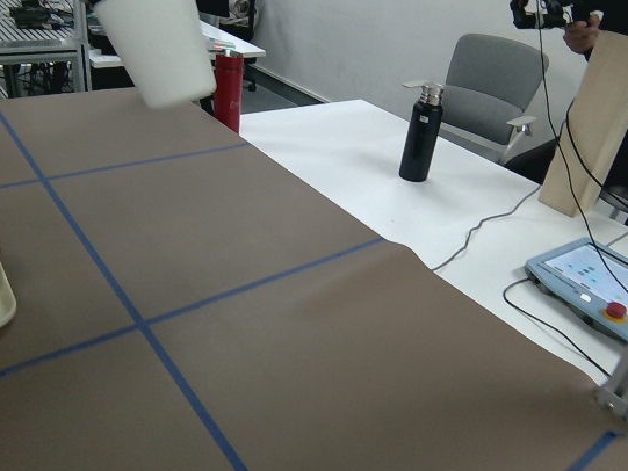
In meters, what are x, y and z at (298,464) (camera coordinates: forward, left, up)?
(0.498, 0.014, -0.211)

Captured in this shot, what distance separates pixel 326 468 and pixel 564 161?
38.60 inches

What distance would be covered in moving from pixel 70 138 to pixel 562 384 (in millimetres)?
924

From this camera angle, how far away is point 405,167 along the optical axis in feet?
4.236

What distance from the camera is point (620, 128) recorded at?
1.155m

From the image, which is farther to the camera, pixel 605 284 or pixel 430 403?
pixel 605 284

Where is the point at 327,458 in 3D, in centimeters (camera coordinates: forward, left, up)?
(50.7, -1.3, -20.9)

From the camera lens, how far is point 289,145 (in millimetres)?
1391

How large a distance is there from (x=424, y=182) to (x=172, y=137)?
0.598 meters

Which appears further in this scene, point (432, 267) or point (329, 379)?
point (432, 267)

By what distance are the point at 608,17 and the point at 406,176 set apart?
0.527 m

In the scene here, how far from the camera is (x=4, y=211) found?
786mm

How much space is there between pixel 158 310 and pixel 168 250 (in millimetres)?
131

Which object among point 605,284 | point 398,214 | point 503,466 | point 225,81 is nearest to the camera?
point 503,466

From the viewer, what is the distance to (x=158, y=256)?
739 mm

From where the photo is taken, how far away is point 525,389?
613 millimetres

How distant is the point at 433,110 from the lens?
1206 mm

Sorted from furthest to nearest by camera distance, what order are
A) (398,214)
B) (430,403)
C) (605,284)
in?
1. (398,214)
2. (605,284)
3. (430,403)

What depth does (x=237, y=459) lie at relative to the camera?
0.494 metres

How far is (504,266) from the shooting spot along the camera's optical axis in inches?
40.30

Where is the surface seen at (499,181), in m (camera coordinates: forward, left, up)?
(1.359, -0.471, 0.137)

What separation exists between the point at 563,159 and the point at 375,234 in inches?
24.00

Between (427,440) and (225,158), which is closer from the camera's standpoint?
(427,440)
